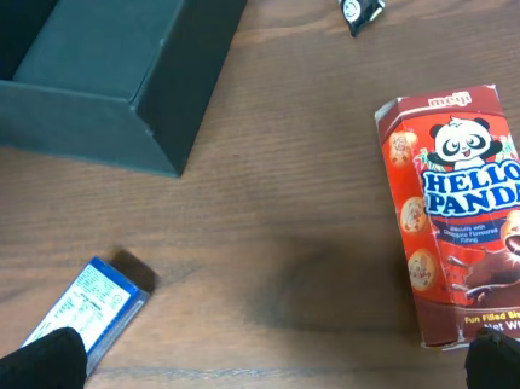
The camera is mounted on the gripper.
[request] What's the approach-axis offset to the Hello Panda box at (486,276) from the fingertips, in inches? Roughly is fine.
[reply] 4 inches more.
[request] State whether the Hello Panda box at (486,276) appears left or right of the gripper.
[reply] Easy: right.
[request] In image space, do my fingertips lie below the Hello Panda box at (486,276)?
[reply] Yes.
